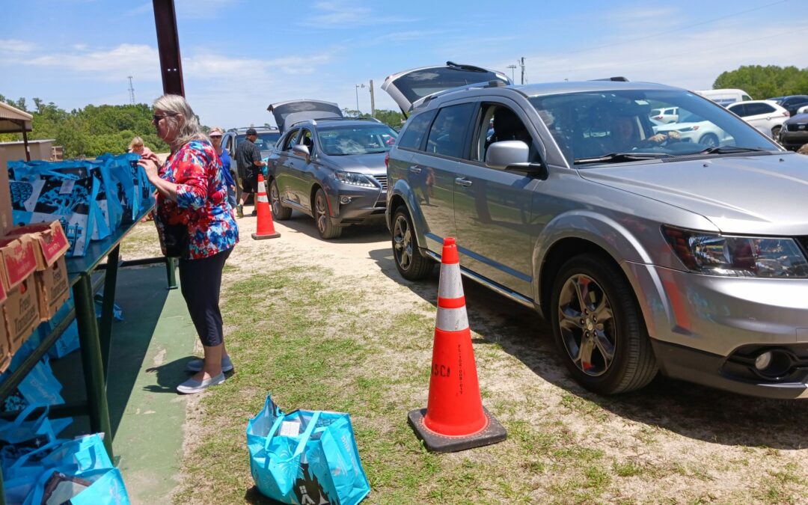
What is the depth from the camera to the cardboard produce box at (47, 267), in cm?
231.8
